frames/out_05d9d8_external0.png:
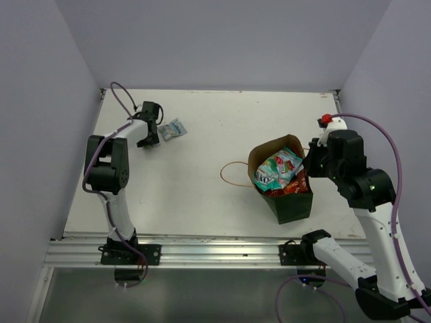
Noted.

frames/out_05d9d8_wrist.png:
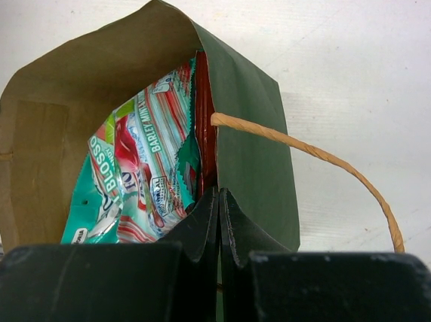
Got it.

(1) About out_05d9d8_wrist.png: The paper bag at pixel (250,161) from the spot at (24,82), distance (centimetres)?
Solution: 16.3 cm
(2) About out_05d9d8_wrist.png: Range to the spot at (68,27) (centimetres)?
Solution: 45.8 cm
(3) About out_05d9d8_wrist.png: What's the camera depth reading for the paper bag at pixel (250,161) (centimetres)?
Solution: 16.9 cm
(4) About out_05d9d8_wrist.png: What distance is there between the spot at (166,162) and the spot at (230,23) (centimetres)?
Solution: 32.0 cm
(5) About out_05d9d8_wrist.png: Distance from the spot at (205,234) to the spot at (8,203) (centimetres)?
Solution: 20.1 cm
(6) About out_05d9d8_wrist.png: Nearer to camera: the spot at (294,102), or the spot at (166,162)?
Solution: The spot at (166,162)
